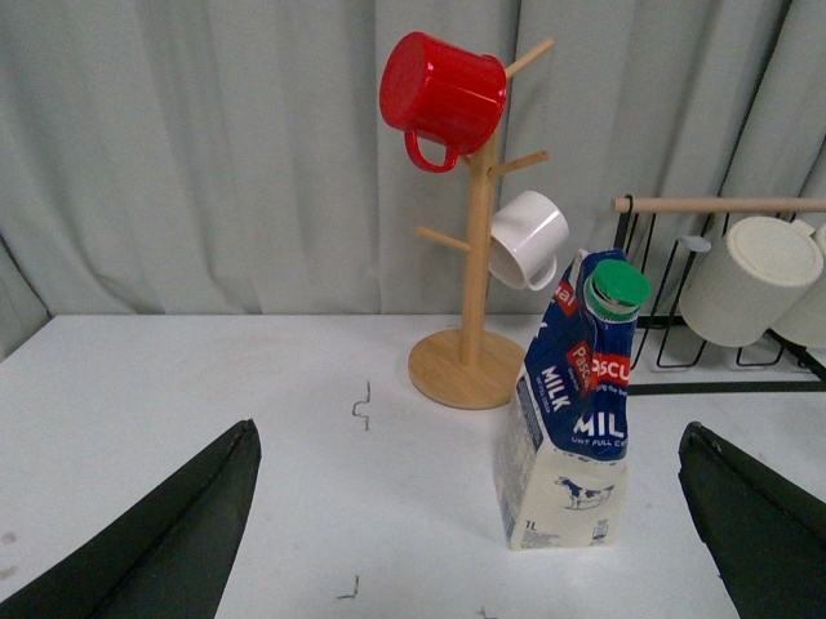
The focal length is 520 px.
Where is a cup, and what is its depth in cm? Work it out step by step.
Pixel: (529, 228)
Edge pixels: (510, 287), (541, 195)
Apparent size = √((541 - 510)² + (287 - 195)²) = 97 px
True size ≈ 9.1 cm
Distance from the camera = focal length · true size / apparent size = 520 · 9.1 / 97 = 48.8 cm
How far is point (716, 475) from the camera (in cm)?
8.9
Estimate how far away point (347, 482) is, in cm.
42.1
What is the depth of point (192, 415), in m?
0.490
